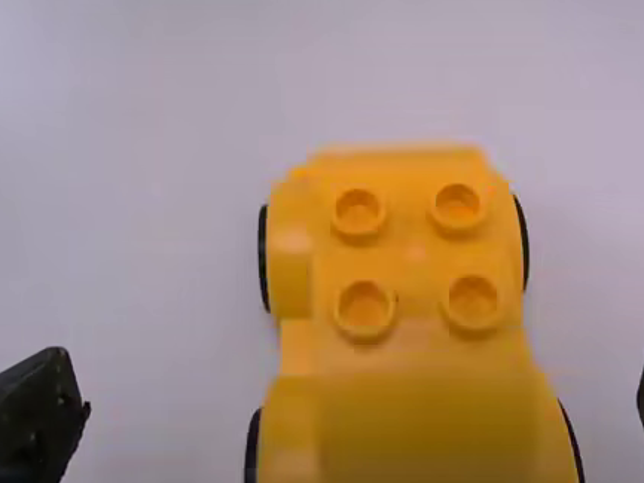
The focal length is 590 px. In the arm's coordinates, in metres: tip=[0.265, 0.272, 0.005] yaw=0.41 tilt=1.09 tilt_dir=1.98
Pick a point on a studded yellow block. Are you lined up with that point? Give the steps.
Studded yellow block: at (411, 404)
Where the gripper would land if lowered vertically: (360, 379)
Error right in the image ≈ 0.007 m
Error up in the image ≈ -0.005 m
Image right, in the arm's axes = (cos(yaw), sin(yaw)) = (cos(0.41), sin(0.41)) = (0.917, 0.399)
Image up, in the arm's axes = (-sin(yaw), cos(yaw)) = (-0.399, 0.917)
Move = error right · image right + error up · image up = 0.007 · (0.917, 0.399) + (-0.005) · (-0.399, 0.917) = (0.008, -0.002) m
Goal = tip + move = (0.265, 0.272) + (0.008, -0.002) = (0.273, 0.270) m
Distance to move = √(0.008² + (-0.002)²) = 0.008 m
Lined up (within 0.02 m)? 0.008 < 0.02, so yes
